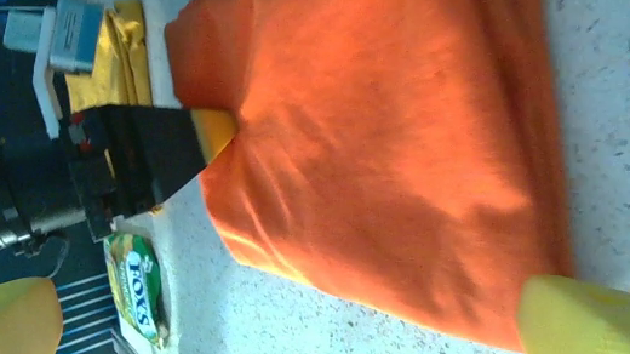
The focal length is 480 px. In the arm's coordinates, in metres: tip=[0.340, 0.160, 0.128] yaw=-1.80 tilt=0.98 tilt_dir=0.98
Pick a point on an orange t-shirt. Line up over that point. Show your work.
Orange t-shirt: pixel (400, 108)
Where the gripper would land: (567, 192)
Offset right in the image ≈ -0.061 m
Offset up in the image ≈ 0.023 m
Image right, in the arm's axes = (cos(yaw), sin(yaw)) = (cos(-1.80), sin(-1.80)) = (-0.227, -0.974)
Image up, in the arm's axes = (-sin(yaw), cos(yaw)) = (0.974, -0.227)
Move = offset right × image right + offset up × image up = -0.061 × (-0.227, -0.974) + 0.023 × (0.974, -0.227) = (0.036, 0.054) m
Target = tip + move = (0.340, 0.160) + (0.036, 0.054) = (0.376, 0.214) m
Length of the move = √(0.036² + 0.054²) = 0.065 m
Lined up before moving (within 0.02 m)? 0.065 ≥ 0.02, so no
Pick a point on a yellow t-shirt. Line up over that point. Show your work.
Yellow t-shirt: pixel (127, 61)
Where the gripper would land: (567, 192)
Offset right in the image ≈ -0.416 m
Offset up in the image ≈ 0.036 m
Image right, in the arm's axes = (cos(yaw), sin(yaw)) = (cos(-1.80), sin(-1.80)) = (-0.227, -0.974)
Image up, in the arm's axes = (-sin(yaw), cos(yaw)) = (0.974, -0.227)
Move = offset right × image right + offset up × image up = -0.416 × (-0.227, -0.974) + 0.036 × (0.974, -0.227) = (0.129, 0.397) m
Target = tip + move = (0.340, 0.160) + (0.129, 0.397) = (0.469, 0.557) m
Length of the move = √(0.129² + 0.397²) = 0.417 m
Lined up before moving (within 0.02 m)? 0.417 ≥ 0.02, so no
